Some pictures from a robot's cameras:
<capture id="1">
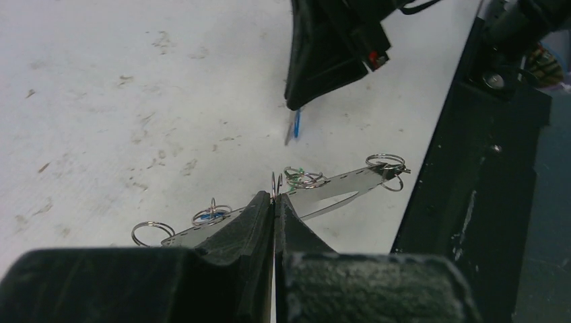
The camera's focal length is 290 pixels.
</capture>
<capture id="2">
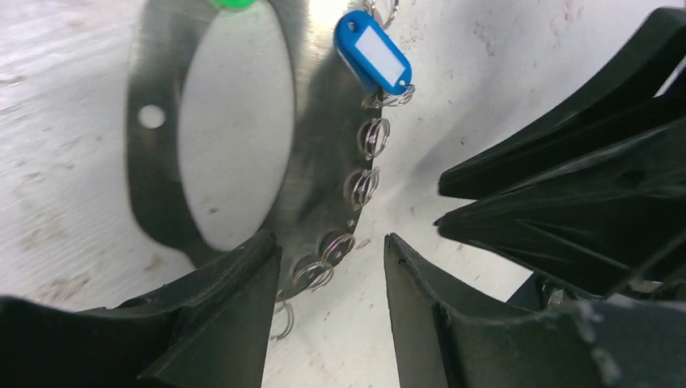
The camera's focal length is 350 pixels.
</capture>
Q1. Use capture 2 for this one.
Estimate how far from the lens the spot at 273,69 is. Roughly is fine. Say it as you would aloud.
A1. One hundred sixty millimetres

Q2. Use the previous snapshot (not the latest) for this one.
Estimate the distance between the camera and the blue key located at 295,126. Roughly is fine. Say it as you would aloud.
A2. Three hundred forty millimetres

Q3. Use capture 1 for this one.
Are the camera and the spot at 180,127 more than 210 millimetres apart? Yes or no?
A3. Yes

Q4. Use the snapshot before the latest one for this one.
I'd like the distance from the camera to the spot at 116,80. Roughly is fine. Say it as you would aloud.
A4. Three hundred thirty-three millimetres

